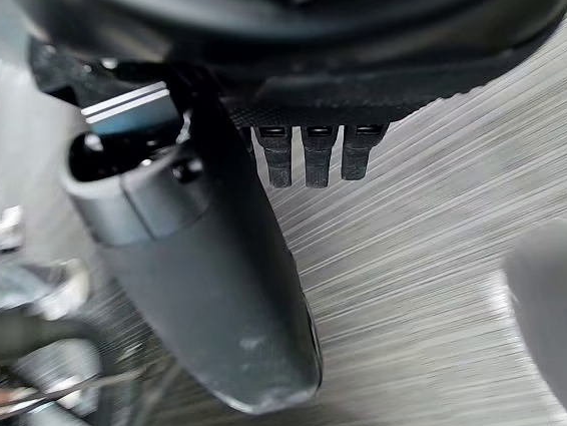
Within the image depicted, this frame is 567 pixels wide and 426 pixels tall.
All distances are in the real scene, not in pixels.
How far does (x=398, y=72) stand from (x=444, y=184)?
23.44 inches

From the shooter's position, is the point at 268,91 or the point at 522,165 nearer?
the point at 268,91

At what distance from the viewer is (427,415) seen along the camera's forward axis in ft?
1.84

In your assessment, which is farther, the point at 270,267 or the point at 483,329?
the point at 483,329

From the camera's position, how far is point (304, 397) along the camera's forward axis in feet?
0.28

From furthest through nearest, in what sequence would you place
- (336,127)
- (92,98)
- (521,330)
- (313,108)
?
(521,330) > (336,127) > (313,108) > (92,98)

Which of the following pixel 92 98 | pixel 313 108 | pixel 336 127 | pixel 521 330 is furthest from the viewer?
pixel 521 330

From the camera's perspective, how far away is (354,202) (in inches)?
26.80

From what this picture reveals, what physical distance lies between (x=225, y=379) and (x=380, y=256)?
1.994 ft

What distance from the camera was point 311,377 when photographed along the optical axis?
8.3cm

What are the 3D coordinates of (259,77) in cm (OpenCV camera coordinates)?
(-0.4, -2.4, 5.2)

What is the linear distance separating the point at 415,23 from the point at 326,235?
2.253 ft

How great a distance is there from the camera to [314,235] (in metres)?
0.74

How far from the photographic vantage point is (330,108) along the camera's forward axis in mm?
89

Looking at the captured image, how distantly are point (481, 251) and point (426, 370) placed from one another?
9.73 inches

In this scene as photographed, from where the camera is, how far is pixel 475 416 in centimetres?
51.6

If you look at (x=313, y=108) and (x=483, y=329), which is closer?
(x=313, y=108)

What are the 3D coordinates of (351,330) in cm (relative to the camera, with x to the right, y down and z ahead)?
(14.7, 25.6, 66.5)

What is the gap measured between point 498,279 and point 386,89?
1.932 feet

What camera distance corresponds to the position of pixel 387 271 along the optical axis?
62.6 centimetres

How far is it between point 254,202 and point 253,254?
10 mm

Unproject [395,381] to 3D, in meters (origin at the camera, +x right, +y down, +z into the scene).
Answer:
(0.221, 0.334, 0.602)

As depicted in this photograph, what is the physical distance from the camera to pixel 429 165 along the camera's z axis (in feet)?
1.93
